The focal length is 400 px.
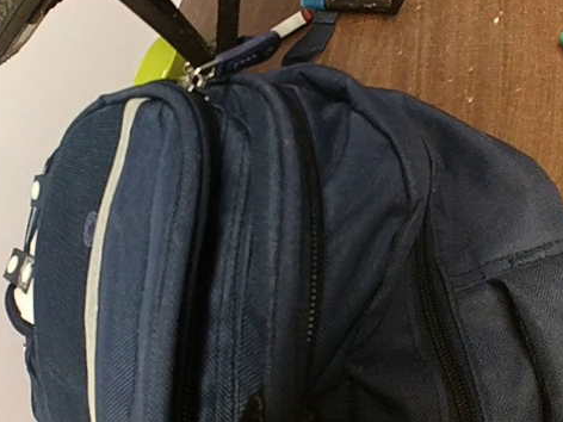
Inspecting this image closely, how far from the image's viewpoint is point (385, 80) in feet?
0.897

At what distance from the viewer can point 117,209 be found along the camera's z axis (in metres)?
0.122

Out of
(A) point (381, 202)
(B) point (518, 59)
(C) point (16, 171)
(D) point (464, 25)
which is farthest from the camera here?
(C) point (16, 171)

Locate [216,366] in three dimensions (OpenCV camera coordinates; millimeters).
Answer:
(-18, 42, 102)

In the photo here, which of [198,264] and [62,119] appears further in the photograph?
[62,119]

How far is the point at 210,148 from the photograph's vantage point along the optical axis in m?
0.121

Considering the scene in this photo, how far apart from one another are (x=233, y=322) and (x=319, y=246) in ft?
0.114

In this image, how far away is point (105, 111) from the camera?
0.508ft

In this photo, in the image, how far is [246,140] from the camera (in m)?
0.130

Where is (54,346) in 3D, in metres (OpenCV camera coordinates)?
(-0.109, 0.065, 0.165)

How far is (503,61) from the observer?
0.694 feet

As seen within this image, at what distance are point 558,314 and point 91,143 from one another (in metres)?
0.200

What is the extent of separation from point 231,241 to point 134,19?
61.1 centimetres

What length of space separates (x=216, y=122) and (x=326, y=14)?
254 millimetres

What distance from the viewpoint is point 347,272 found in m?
0.132

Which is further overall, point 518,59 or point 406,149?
point 518,59

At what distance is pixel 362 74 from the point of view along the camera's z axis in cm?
29.0

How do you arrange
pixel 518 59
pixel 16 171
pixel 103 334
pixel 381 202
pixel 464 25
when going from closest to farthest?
pixel 103 334
pixel 381 202
pixel 518 59
pixel 464 25
pixel 16 171

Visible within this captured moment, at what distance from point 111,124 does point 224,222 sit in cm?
7.2

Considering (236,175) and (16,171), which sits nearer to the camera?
(236,175)

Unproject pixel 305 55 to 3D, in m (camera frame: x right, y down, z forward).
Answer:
(0.022, -0.138, 0.337)

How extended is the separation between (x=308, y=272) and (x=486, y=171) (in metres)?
0.095

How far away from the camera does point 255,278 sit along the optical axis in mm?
109
